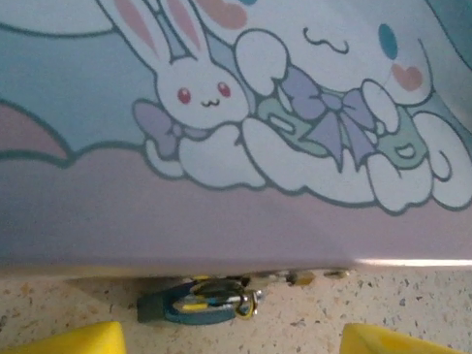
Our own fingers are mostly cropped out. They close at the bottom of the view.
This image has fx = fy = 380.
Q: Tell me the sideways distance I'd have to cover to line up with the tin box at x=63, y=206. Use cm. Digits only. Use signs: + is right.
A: -1.8
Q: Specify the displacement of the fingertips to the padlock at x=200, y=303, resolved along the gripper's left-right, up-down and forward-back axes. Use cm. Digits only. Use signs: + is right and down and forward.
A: [-0.7, -1.4, -0.1]
